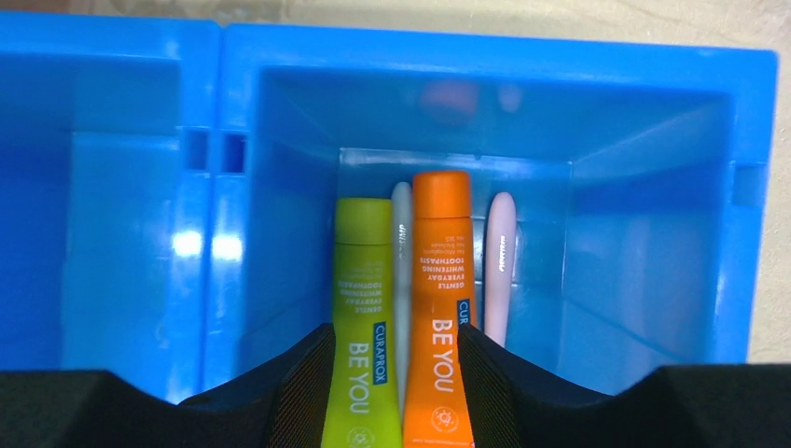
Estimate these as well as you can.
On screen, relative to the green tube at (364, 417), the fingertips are higher.
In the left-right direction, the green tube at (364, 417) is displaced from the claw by 17 millimetres to the left.
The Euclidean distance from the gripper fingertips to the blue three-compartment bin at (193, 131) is 91 millimetres.
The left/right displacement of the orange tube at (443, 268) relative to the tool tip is 22 millimetres to the right.
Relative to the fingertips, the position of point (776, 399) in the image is lower.
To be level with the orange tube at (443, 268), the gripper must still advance 44 millimetres.
